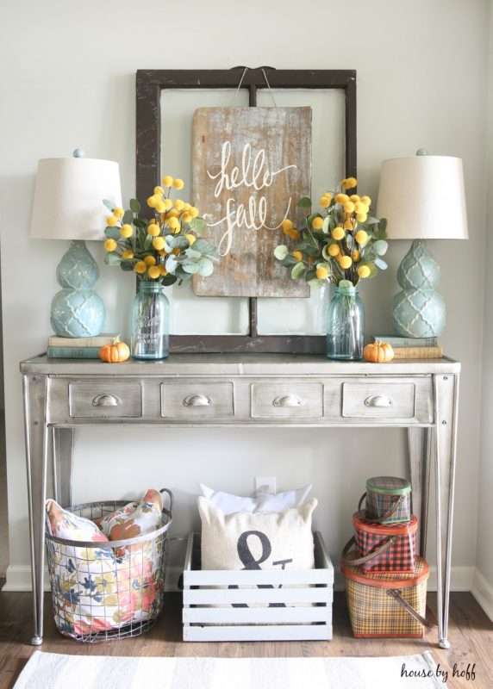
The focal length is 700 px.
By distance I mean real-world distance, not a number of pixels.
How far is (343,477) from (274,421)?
0.58m

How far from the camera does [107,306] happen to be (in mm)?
2727

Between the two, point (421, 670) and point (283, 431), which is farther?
point (283, 431)

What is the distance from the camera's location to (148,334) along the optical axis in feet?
8.11

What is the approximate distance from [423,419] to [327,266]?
618 millimetres

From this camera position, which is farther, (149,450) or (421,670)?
(149,450)

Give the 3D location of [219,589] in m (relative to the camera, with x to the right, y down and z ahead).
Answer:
(-0.09, 0.84, 2.41)

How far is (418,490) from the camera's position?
2.72m

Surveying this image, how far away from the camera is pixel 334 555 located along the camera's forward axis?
2.81 meters

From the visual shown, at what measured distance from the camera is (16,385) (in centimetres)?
276

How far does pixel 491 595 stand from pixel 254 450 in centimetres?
103

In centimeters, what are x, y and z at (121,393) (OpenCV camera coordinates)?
(-42, 16, 235)

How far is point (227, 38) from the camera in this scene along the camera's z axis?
2633 millimetres

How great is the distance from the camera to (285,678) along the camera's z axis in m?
2.21

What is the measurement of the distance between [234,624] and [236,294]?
3.86ft

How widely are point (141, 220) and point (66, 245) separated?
1.23 ft

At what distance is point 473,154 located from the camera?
2670 millimetres

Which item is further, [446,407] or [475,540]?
[475,540]

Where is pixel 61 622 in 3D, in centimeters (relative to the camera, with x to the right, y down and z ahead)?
(-64, 97, 246)

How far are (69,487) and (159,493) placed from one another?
1.25 ft

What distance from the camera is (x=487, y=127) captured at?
2.66 metres
